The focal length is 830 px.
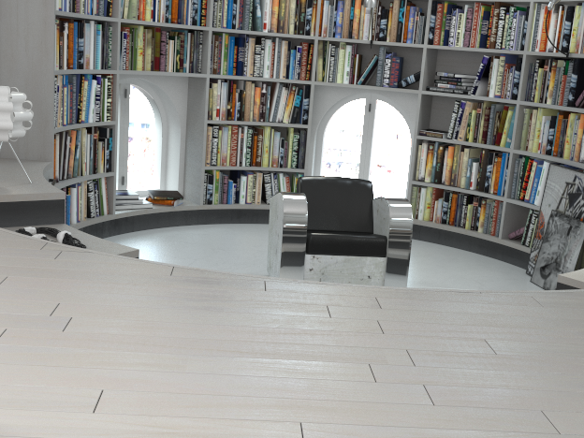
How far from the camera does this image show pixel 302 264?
16.7 ft

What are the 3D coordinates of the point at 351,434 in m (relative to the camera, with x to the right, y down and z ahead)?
(0.13, 0.49, 1.85)

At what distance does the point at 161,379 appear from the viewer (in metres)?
2.08

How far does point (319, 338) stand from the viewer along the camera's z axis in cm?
247

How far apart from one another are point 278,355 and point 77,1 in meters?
4.20

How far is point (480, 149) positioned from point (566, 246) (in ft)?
5.05

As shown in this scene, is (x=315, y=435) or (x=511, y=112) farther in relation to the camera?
(x=511, y=112)

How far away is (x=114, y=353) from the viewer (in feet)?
7.32

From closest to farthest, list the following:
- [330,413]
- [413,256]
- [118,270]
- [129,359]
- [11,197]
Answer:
[330,413]
[129,359]
[118,270]
[11,197]
[413,256]

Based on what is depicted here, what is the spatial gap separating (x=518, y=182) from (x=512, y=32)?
1174 mm

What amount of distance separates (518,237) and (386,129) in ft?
84.5

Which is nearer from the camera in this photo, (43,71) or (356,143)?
(43,71)

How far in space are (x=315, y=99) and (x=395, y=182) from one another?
25.2 meters

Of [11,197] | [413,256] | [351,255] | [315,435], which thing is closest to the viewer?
[315,435]

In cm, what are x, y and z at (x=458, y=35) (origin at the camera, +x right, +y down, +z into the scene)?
(136, -151, 685)

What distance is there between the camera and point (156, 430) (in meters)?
1.81

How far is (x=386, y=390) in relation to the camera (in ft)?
6.95

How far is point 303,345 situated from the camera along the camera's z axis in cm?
240

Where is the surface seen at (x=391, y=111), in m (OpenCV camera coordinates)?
(3.83, -4.11, 32.01)

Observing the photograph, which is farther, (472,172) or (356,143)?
(356,143)

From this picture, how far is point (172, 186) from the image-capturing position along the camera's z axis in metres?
7.43

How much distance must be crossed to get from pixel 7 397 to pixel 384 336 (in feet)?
3.70

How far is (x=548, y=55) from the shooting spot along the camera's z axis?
20.4 ft
